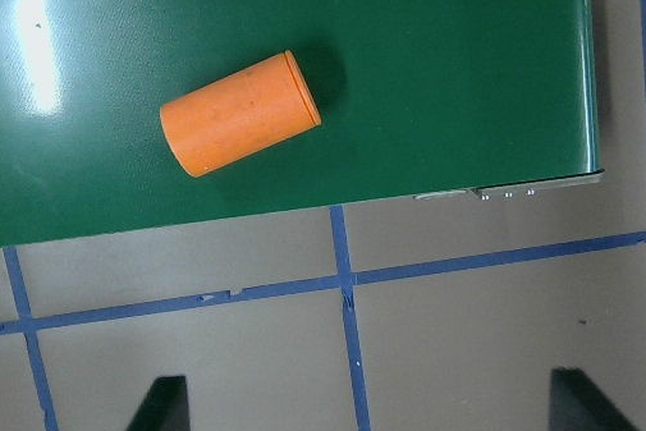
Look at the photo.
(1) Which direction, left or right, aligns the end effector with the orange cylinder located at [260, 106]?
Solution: left
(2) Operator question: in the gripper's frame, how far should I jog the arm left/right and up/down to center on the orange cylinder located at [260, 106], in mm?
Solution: left 46 mm, up 74 mm
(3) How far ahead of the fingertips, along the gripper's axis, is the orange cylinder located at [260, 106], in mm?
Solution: about 179 mm
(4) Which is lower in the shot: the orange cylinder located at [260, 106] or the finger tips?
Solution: the finger tips
